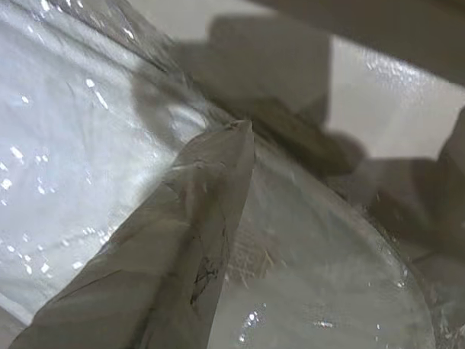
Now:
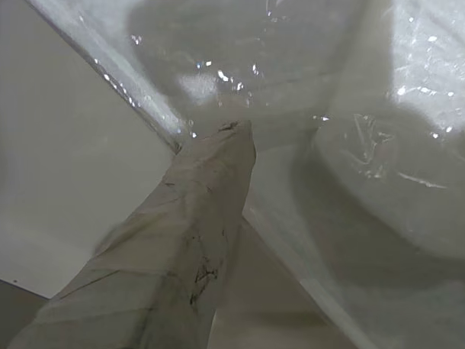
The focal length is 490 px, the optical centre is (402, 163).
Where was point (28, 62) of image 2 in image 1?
out of view
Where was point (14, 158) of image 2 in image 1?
out of view
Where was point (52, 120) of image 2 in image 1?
out of view
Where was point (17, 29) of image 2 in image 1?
out of view
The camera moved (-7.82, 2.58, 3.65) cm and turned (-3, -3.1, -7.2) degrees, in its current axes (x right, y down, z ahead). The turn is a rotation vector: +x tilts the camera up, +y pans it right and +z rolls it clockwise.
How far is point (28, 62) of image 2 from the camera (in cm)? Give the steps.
In image 1: out of view, so can't triangulate
Estimated depth ≈ 15.3 cm
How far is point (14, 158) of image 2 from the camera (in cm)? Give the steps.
In image 1: out of view, so can't triangulate
Estimated depth ≈ 16.3 cm
